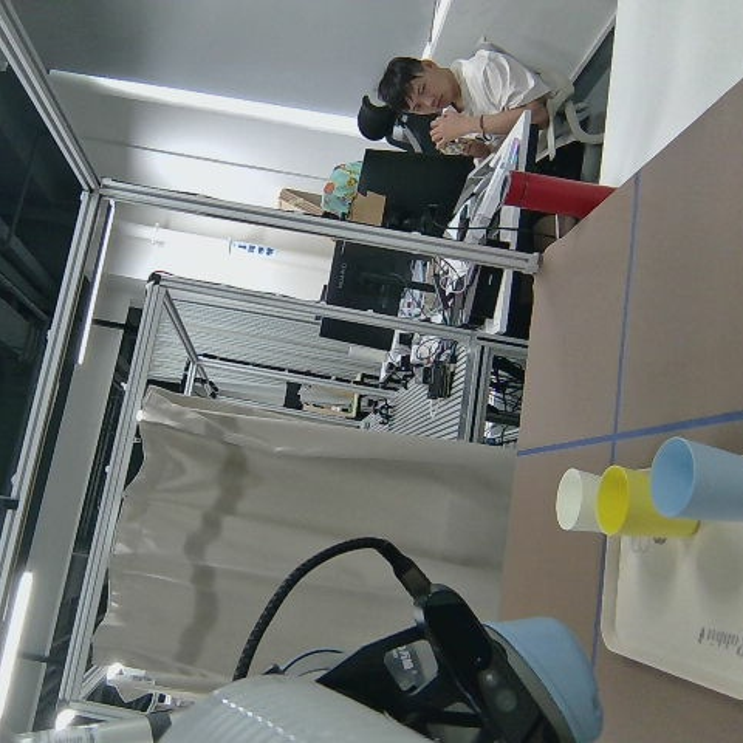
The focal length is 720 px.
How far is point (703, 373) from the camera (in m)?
0.802
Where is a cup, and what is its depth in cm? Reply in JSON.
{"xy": [701, 480], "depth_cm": 63.5}
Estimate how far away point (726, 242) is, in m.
0.801
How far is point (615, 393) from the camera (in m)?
1.011
